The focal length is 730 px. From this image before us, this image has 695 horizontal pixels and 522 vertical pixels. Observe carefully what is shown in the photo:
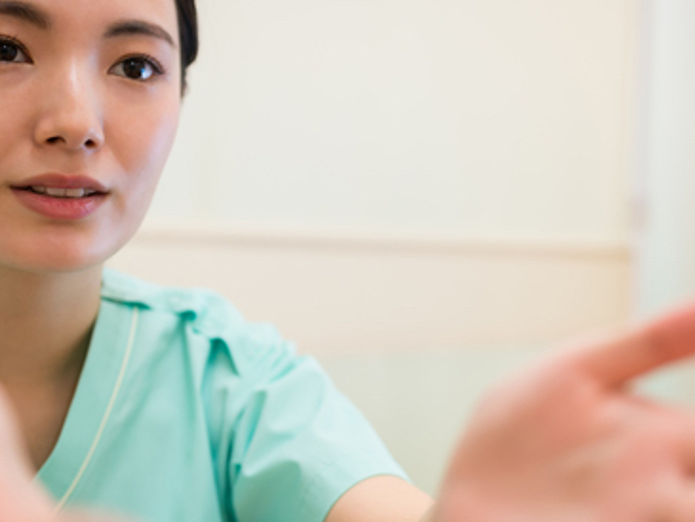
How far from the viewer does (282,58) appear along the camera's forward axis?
1.22m

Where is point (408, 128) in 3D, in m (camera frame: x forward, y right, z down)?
(1.35, 0.11, -0.24)

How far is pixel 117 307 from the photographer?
73 centimetres

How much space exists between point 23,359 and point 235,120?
0.62m

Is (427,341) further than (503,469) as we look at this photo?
Yes

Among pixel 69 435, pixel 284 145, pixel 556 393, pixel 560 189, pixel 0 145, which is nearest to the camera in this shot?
pixel 556 393

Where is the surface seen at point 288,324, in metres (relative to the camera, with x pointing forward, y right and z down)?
(1.23, -0.10, 0.11)

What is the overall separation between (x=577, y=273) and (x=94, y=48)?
1214mm

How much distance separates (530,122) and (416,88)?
28cm

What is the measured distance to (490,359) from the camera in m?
1.46

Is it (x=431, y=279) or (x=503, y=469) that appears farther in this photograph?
(x=431, y=279)

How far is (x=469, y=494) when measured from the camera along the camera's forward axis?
309 millimetres

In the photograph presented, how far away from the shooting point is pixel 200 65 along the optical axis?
1.17 metres

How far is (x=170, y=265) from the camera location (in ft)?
3.70

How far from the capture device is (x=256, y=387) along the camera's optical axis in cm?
71

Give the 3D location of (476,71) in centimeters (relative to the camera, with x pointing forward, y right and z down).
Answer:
(141, 25, -36)

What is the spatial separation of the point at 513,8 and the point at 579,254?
519 millimetres

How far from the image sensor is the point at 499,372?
147cm

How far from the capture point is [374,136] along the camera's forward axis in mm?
1317

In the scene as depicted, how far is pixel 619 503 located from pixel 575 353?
2.5 inches

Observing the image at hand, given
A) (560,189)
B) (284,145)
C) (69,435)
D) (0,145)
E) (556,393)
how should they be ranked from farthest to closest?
(560,189) → (284,145) → (69,435) → (0,145) → (556,393)

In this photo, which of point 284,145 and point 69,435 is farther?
point 284,145

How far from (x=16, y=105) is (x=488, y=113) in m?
1.04
